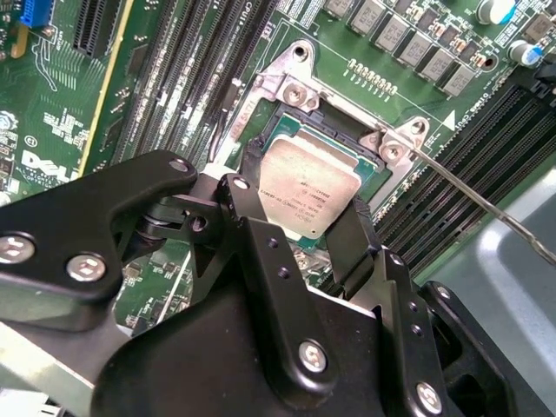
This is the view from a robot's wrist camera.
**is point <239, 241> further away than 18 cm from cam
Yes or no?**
no

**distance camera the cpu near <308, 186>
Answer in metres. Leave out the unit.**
0.14

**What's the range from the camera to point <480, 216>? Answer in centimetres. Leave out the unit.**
16

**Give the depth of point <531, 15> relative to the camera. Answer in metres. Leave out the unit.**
0.12

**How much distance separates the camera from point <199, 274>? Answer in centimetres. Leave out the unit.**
11

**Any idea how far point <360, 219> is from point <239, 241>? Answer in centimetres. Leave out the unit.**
6

